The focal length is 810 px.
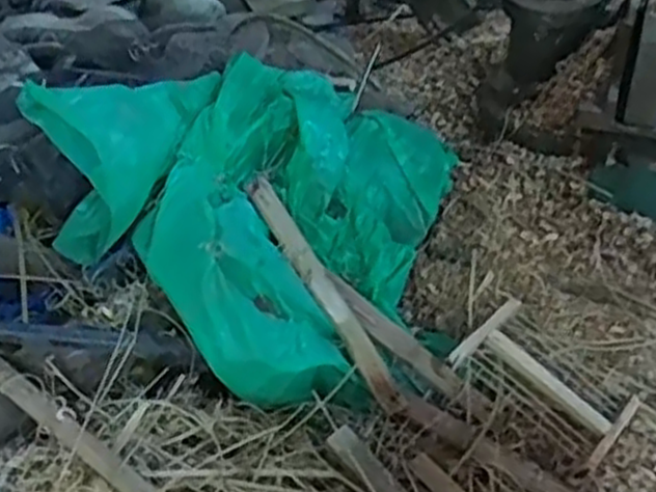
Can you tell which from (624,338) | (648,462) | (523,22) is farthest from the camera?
(523,22)

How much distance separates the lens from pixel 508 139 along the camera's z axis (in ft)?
2.819

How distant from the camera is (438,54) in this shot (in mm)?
1046

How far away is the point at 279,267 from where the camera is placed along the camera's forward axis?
0.657 m

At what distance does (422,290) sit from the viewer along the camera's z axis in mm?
805

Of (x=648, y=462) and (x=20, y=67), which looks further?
(x=20, y=67)

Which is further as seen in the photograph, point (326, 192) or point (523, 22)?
point (523, 22)

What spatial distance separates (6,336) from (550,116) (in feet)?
1.802

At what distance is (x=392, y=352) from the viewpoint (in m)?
0.676

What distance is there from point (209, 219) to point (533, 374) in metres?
0.290

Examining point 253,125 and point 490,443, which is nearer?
point 490,443

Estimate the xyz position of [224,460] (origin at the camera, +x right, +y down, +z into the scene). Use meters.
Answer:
(-0.079, 0.163, 0.615)

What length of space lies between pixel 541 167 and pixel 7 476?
572 mm

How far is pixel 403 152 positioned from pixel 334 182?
103 millimetres

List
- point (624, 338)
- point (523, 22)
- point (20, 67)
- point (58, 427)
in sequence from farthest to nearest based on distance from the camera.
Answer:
point (20, 67) → point (523, 22) → point (624, 338) → point (58, 427)

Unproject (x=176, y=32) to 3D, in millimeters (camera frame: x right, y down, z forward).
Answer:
(-202, -286, 1079)

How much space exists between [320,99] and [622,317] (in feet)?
1.125

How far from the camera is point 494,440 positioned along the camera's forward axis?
66.1cm

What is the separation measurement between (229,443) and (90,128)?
0.885 feet

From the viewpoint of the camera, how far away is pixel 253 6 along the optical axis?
126.6 cm

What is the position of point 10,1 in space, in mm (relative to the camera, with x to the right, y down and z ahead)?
(-529, -408, 1332)

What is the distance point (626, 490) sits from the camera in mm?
638

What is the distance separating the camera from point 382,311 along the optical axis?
0.696 metres
